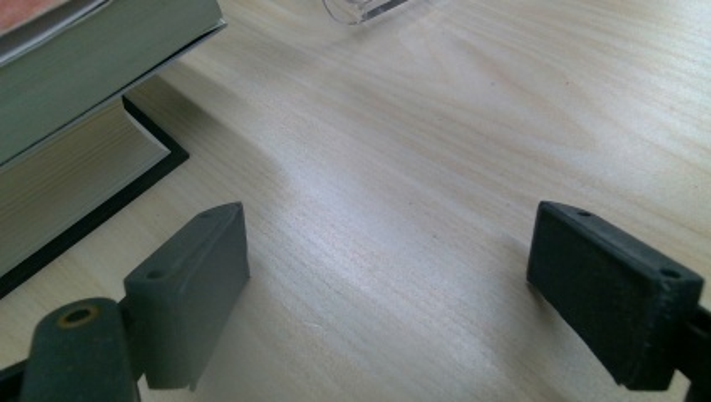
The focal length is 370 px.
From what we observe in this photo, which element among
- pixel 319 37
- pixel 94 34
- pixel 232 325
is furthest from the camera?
pixel 319 37

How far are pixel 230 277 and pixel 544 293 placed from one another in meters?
0.079

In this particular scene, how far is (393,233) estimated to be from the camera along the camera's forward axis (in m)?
0.108

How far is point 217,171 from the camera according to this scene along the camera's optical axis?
4.70 inches

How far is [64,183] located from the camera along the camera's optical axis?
0.328 ft

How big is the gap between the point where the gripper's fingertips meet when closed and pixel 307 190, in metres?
0.026

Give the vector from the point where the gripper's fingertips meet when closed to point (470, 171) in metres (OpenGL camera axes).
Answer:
(0.029, 0.016, -0.006)

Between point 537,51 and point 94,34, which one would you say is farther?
point 537,51

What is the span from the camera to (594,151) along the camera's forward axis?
122 millimetres

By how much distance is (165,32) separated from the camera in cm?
8.6

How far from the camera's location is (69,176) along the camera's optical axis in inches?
3.94

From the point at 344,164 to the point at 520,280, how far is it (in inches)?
2.48

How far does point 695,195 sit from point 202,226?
0.143m

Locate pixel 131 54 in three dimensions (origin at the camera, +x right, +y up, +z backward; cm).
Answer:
(-5.1, 3.3, -8.3)

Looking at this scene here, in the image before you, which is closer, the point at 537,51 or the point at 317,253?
the point at 317,253

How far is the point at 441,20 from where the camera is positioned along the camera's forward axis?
155 millimetres

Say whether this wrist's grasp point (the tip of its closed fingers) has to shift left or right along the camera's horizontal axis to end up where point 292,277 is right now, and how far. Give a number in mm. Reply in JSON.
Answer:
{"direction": "left", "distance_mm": 26}

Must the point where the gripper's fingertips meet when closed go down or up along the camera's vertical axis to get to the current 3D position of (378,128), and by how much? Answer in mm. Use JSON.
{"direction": "up", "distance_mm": 32}

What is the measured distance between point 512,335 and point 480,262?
21 mm

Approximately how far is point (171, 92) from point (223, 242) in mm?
90

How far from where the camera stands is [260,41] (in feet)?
0.493

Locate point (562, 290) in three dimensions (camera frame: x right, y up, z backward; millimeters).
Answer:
(46, -20, -80)

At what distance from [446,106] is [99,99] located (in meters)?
0.105

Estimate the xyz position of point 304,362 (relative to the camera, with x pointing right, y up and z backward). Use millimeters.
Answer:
(-13, -41, -92)

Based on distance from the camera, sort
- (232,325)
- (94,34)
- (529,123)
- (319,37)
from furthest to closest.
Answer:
(319,37), (529,123), (232,325), (94,34)

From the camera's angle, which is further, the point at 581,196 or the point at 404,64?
the point at 404,64

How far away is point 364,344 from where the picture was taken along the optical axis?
9.4 centimetres
